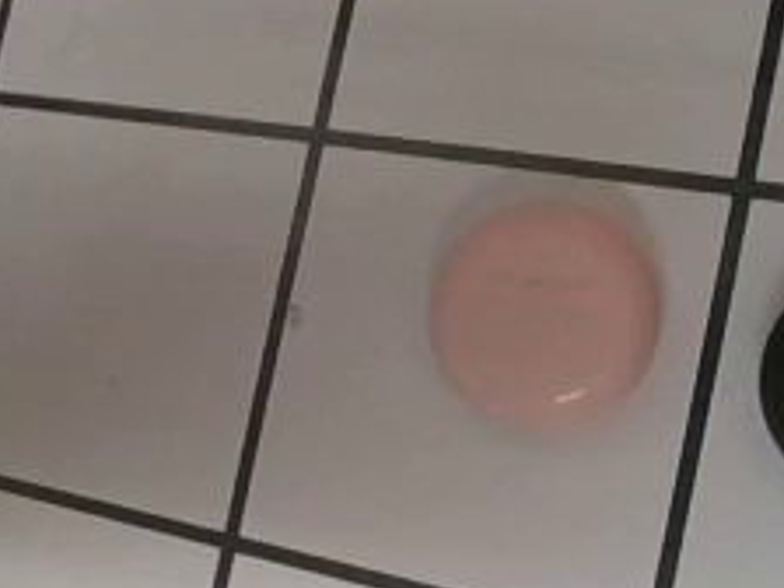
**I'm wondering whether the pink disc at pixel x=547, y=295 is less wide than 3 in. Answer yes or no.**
Yes.

